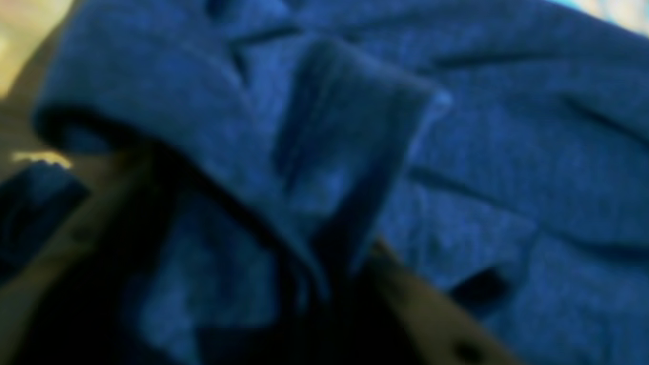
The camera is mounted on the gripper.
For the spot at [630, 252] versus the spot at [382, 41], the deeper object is the spot at [630, 252].
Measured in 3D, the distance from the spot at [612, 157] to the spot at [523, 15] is 5.3 cm.
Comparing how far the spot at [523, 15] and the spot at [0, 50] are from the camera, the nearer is the spot at [0, 50].
